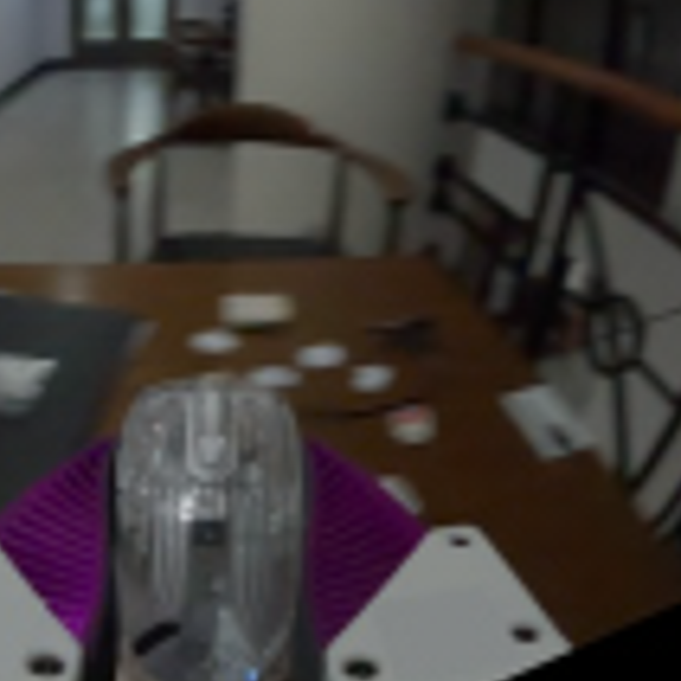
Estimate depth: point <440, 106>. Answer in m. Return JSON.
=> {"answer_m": 1.54}
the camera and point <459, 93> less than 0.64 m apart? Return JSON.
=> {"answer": false}
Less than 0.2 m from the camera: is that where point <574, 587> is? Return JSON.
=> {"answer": false}
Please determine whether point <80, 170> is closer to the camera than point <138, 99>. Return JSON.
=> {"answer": true}
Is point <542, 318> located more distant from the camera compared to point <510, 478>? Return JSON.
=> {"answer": true}
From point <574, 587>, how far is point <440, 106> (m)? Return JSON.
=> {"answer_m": 1.44}
